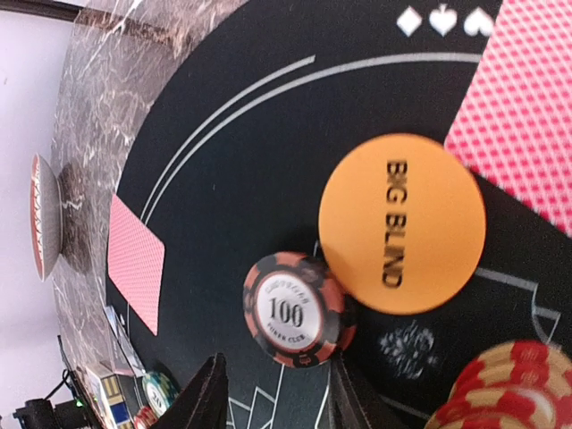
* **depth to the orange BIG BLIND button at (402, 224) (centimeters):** 7.7
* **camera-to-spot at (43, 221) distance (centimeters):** 32.1
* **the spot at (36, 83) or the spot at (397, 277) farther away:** spot at (36, 83)
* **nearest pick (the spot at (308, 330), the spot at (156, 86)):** spot at (308, 330)
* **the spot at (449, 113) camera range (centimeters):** 7.0
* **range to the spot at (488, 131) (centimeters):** 6.3
